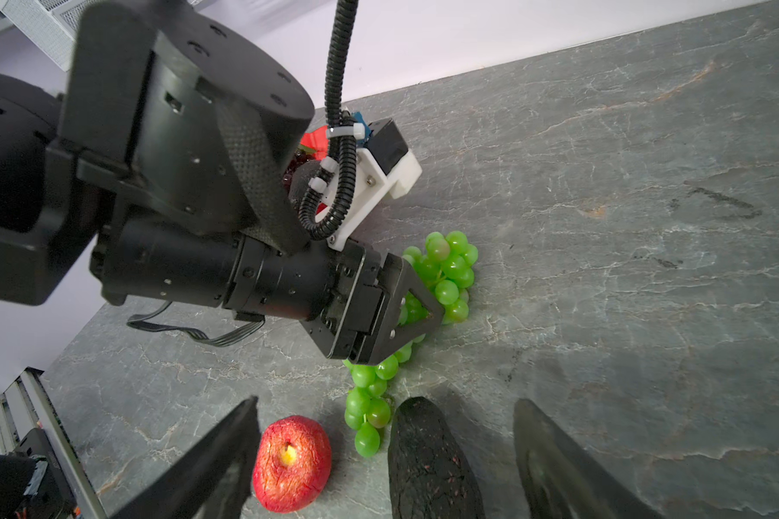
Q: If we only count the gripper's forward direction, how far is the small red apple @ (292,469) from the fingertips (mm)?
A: 53 millimetres or so.
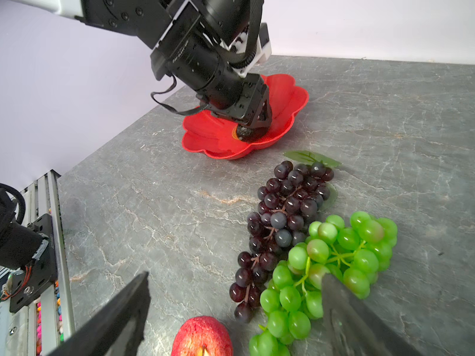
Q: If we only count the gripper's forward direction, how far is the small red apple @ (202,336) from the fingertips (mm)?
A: 35 millimetres or so.
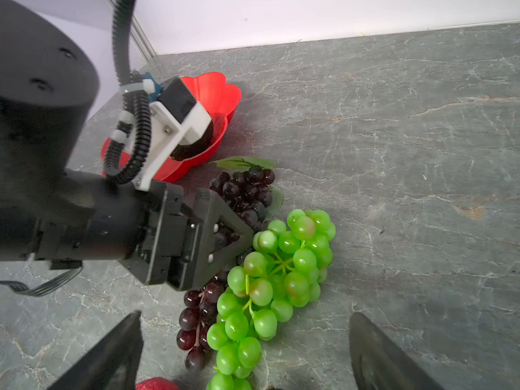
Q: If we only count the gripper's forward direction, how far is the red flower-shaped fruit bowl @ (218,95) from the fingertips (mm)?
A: 388 millimetres or so.
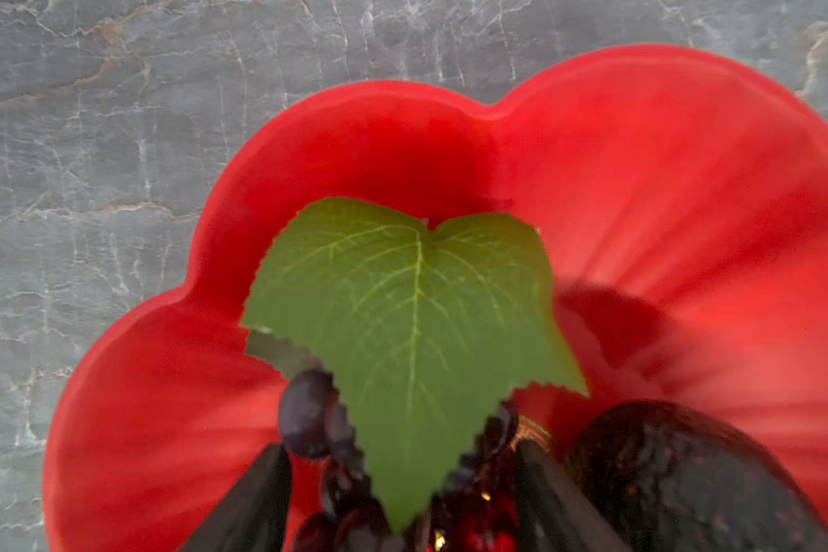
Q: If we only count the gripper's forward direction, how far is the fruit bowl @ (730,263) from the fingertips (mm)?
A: 27 millimetres or so.
